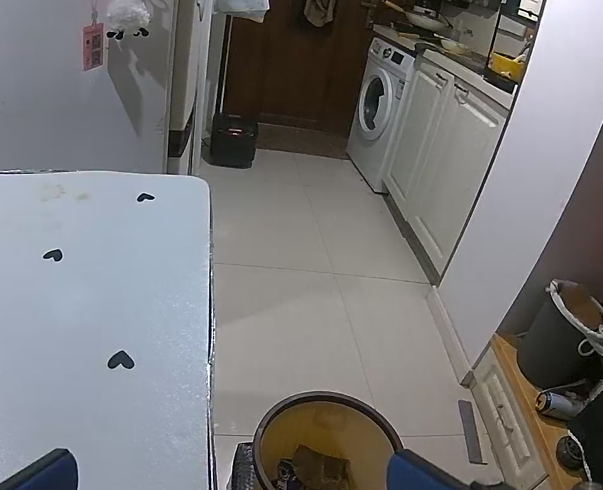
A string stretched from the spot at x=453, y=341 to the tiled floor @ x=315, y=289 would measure 0.59 m.
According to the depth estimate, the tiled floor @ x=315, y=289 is 1.88 m from the camera.
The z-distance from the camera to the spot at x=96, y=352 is 0.45 m.
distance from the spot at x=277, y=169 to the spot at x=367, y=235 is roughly 0.75 m
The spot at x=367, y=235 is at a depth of 2.33 m.
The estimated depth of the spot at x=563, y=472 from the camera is 1.05 m.
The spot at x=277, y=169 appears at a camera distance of 2.76 m.
